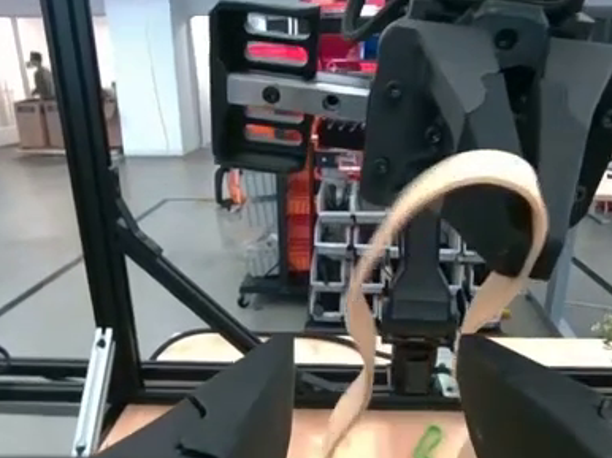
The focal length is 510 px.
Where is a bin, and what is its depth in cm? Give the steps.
Pixel: (30, 119)
Endpoints: (29, 100), (34, 148)
Apparent span = sqrt((34 - 29)**2 + (148 - 100)**2) = 48 px
Physical span ~ 49.5 cm
Distance from the camera = focal length * physical span / apparent span = 510 * 49.5 / 48 = 525.9 cm
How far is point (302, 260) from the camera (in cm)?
263.7
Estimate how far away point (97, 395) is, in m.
0.571
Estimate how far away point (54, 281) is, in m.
3.008
